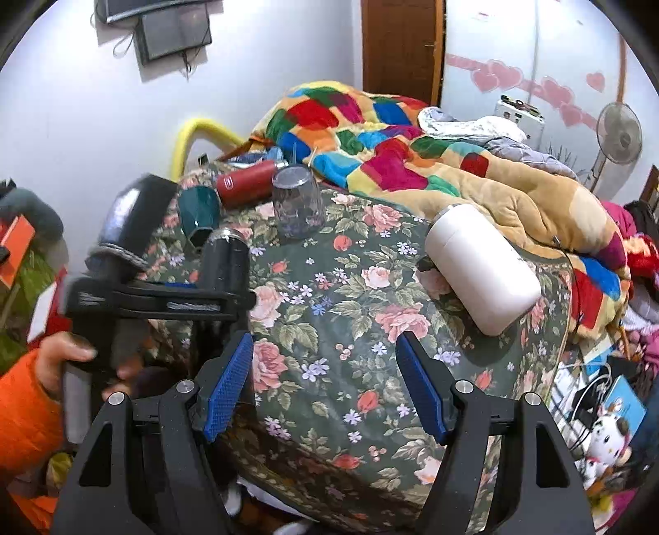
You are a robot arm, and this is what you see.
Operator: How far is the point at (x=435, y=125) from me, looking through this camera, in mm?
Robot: Close to 787 millimetres.
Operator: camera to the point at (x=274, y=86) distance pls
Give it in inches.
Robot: The camera is 58.1 inches from the point at (x=274, y=86).
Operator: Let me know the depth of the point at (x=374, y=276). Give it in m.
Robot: Depth: 0.302 metres.
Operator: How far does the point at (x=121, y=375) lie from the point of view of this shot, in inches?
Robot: That's 5.1 inches.
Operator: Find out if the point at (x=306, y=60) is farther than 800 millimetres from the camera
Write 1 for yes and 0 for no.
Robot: 1
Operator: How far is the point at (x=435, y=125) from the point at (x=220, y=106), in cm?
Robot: About 121.6 centimetres.
